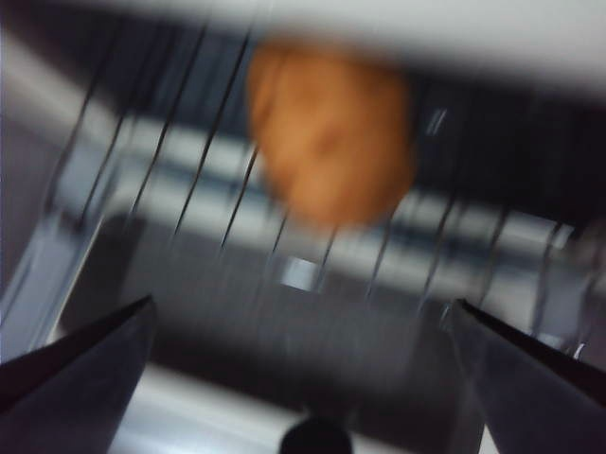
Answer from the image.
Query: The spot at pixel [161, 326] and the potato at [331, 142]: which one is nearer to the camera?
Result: potato at [331, 142]
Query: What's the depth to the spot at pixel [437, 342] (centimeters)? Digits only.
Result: 25.3
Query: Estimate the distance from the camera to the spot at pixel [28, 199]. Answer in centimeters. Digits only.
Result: 28.8
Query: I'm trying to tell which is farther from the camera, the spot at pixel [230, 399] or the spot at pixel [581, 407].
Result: spot at pixel [230, 399]
